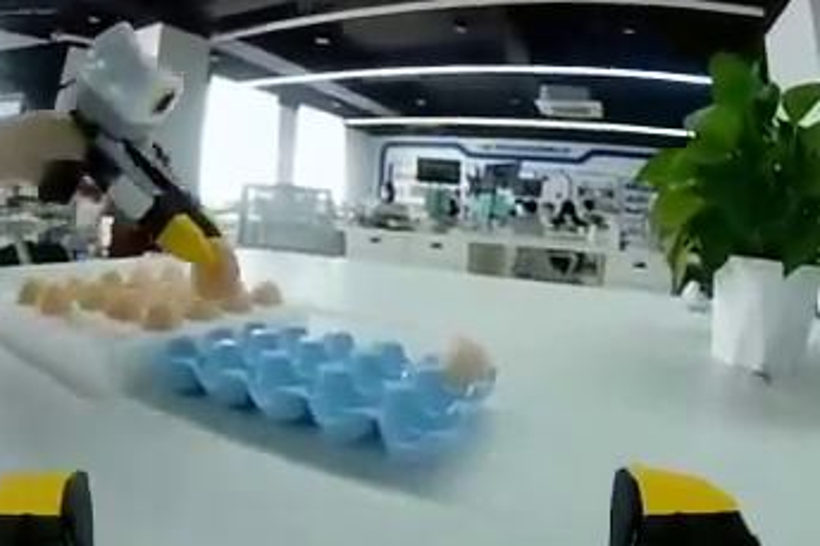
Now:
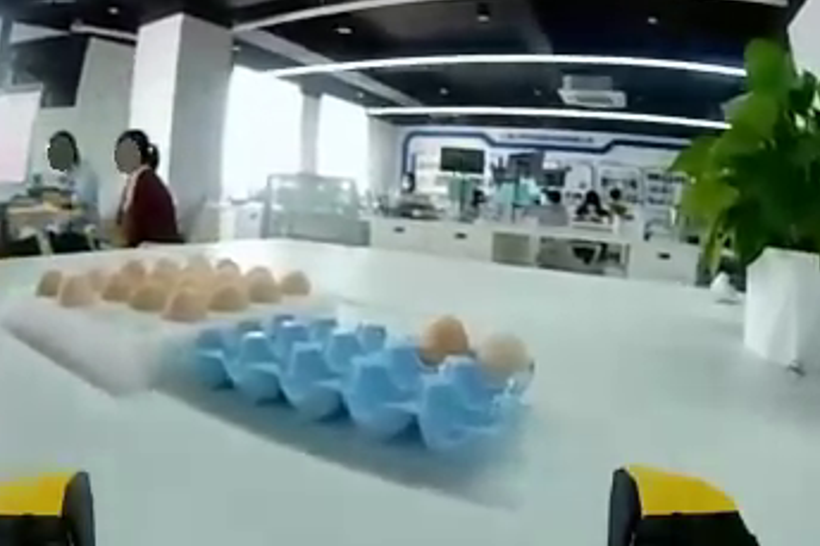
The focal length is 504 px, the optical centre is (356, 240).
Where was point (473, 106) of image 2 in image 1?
[449, 116]
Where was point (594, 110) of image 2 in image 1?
[571, 121]
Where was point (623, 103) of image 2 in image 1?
[600, 113]
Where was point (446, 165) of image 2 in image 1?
[423, 176]
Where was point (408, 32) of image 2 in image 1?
[386, 42]
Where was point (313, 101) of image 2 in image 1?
[290, 111]
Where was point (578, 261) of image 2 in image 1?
[554, 270]
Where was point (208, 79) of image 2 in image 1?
[186, 90]
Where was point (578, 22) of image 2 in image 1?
[556, 33]
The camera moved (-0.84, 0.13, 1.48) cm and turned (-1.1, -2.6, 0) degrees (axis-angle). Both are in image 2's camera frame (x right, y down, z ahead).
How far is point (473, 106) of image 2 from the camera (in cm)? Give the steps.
Match in image 1: (449, 116)
Lens distortion: small
Corrected for the turn = (449, 116) rotated by (1.1, 2.6, 0) degrees = (473, 104)
Disparity in y = 104 - 106 = -2 px, too small to triangulate
Depth by eye ~ 565.1 cm
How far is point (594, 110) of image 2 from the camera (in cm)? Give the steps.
Match in image 1: (571, 121)
Lens distortion: too large to triangulate
Depth by eye ~ 518.9 cm
